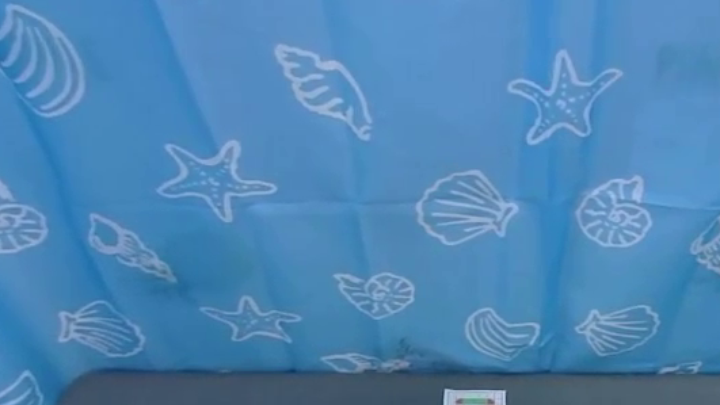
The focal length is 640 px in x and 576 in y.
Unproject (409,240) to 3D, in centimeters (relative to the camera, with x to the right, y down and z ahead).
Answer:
(5.0, 4.4, 68.0)

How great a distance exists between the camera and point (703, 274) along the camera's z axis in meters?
0.636

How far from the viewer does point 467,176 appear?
2.020ft

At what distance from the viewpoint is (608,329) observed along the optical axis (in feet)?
2.269

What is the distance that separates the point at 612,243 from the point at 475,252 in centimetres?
14.3

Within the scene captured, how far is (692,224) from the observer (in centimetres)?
58.9

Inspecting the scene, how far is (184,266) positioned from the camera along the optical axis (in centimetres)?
74.7

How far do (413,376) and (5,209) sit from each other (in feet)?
1.543

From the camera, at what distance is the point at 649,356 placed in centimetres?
74.3

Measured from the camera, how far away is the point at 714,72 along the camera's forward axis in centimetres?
50.8

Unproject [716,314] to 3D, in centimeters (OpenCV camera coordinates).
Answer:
(41.2, 13.9, 67.8)

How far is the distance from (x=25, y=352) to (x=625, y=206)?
67.0cm

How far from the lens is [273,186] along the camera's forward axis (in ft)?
2.151

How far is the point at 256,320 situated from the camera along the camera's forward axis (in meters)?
0.778

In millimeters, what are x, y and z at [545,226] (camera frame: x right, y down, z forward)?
(184, 24, 635)

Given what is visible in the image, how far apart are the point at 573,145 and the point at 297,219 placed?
0.283 metres
